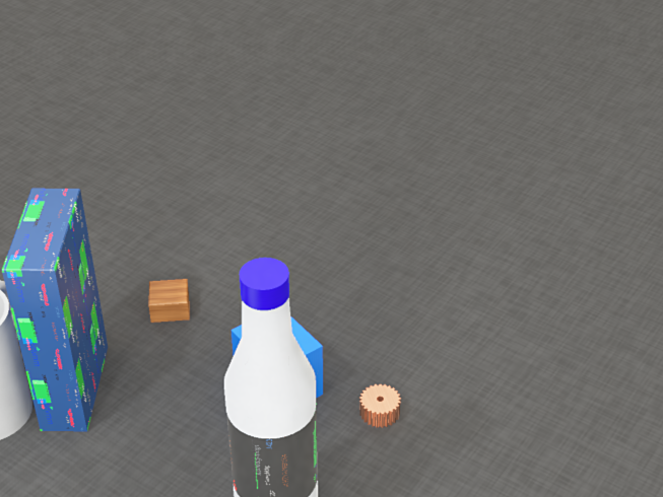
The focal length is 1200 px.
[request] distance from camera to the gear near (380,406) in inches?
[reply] about 36.9 inches
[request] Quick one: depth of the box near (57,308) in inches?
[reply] about 33.8 inches
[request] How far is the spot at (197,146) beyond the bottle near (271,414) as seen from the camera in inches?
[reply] about 18.6 inches
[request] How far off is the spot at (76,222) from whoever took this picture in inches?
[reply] about 35.3 inches
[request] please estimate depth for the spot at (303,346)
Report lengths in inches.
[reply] about 36.8 inches
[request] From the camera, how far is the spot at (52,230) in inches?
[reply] about 34.2 inches
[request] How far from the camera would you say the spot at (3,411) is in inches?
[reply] about 36.3 inches
